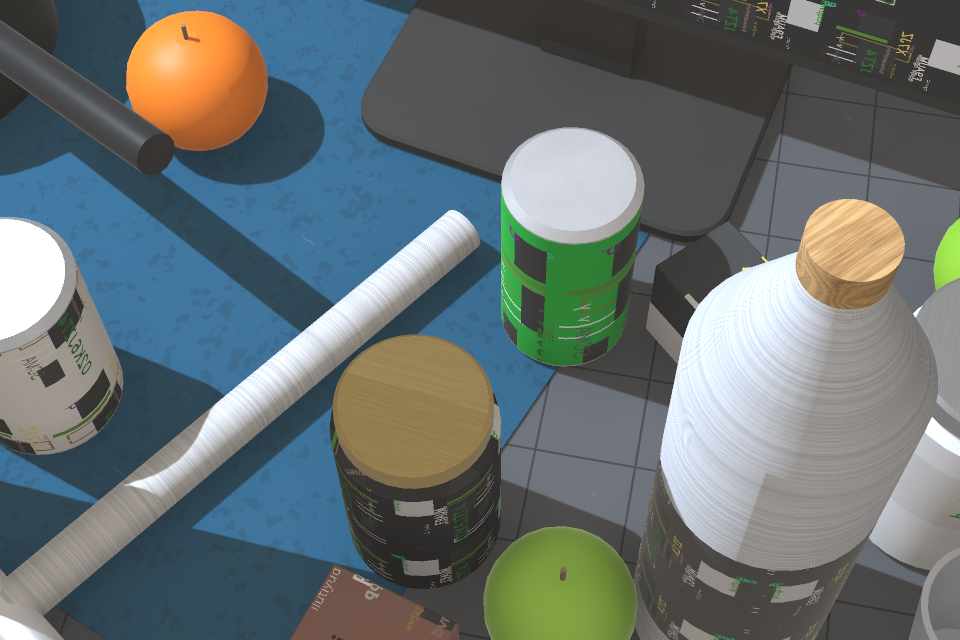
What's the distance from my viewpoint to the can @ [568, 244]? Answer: 0.691 m
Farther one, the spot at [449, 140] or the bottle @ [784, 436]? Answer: the spot at [449, 140]
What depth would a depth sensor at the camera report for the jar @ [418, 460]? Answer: 0.626 m
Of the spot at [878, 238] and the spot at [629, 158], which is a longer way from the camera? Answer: the spot at [629, 158]
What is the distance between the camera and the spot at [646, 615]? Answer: 0.689 m
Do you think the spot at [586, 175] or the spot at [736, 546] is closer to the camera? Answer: the spot at [736, 546]
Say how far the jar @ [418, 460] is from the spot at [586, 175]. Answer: 0.164 m
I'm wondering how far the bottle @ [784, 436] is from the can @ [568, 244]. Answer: 0.214 m
